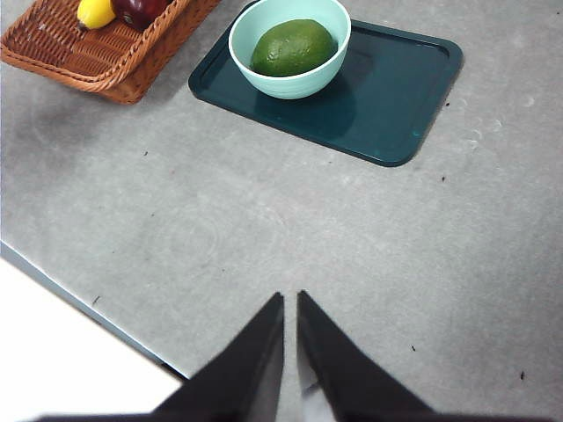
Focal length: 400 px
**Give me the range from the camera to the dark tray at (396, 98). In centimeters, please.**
40.0 centimeters.

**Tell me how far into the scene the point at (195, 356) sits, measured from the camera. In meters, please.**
0.319 meters.

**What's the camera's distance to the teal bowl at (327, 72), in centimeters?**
37.1 centimeters.

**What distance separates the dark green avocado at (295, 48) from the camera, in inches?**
15.1 inches.

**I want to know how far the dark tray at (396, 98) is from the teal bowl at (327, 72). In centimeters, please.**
7.9 centimeters.

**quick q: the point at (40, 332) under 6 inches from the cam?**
Nope.

